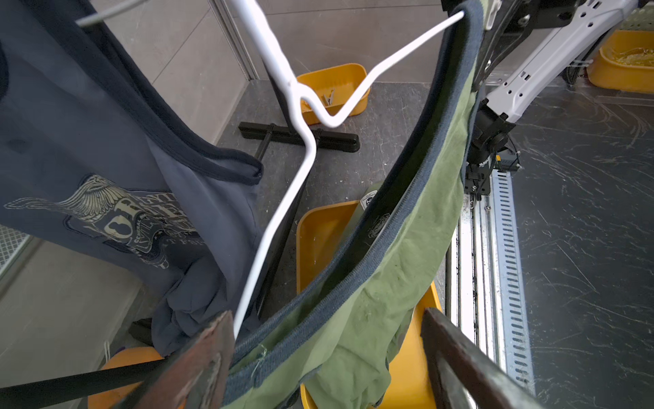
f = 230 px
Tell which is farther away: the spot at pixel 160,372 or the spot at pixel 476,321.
the spot at pixel 476,321
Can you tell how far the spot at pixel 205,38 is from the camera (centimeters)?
about 72.4 cm
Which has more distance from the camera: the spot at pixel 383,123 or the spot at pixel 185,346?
the spot at pixel 383,123
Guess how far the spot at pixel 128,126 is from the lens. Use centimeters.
about 19.9 cm
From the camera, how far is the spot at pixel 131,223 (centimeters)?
about 34.0 cm
